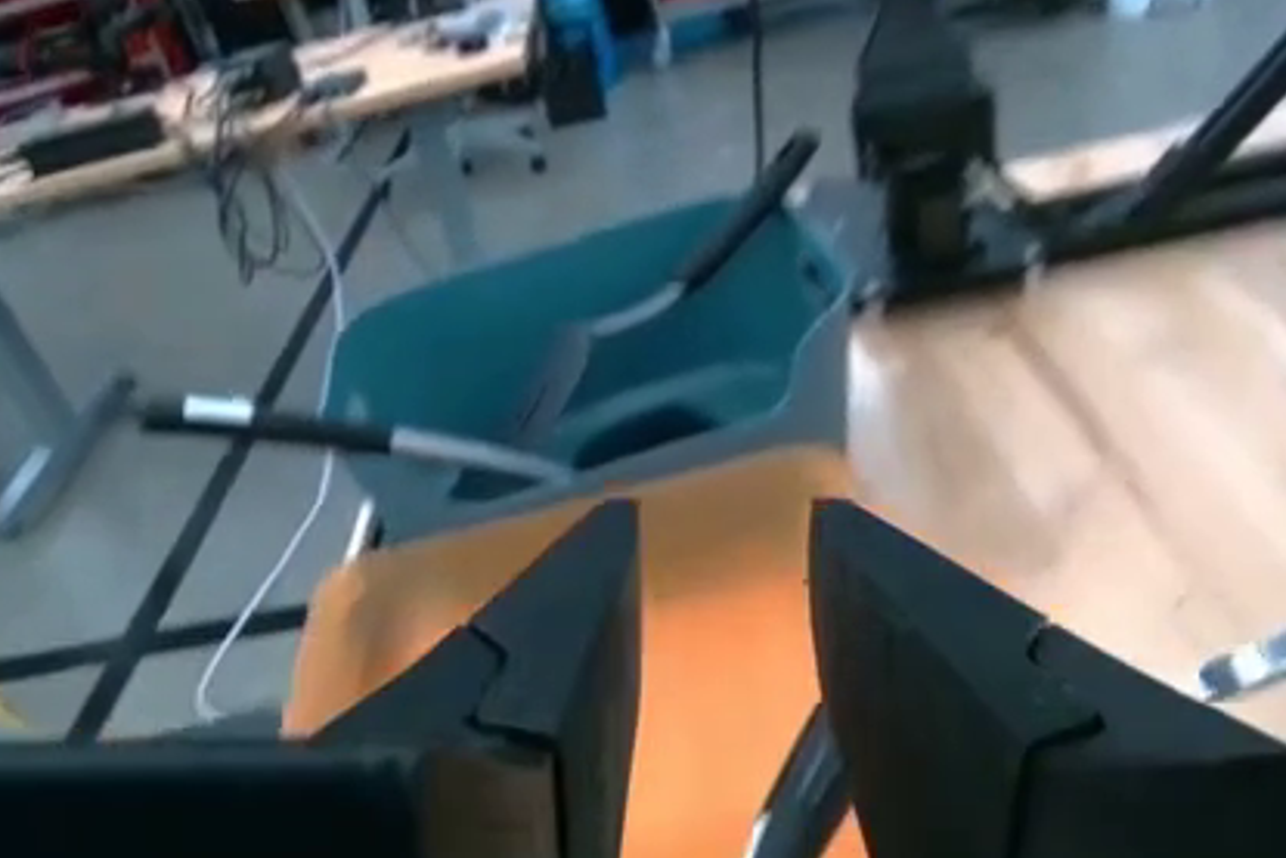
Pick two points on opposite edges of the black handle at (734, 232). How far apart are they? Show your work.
Real size ≈ 11.6 cm
Edge pixels: (687, 289), (816, 134)
Size in pixels = √((816 - 687)² + (289 - 134)²) = 202 px
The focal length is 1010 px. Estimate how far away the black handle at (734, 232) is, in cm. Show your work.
Depth = focal length · real size / size in pixels = 1010 · 11.6 / 202 = 58.0 cm
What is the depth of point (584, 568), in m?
0.086
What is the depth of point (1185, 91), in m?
2.949
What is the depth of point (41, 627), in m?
2.080
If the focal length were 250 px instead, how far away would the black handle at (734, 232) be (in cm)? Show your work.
Depth = focal length · real size / size in pixels = 250 · 11.6 / 202 = 14.4 cm
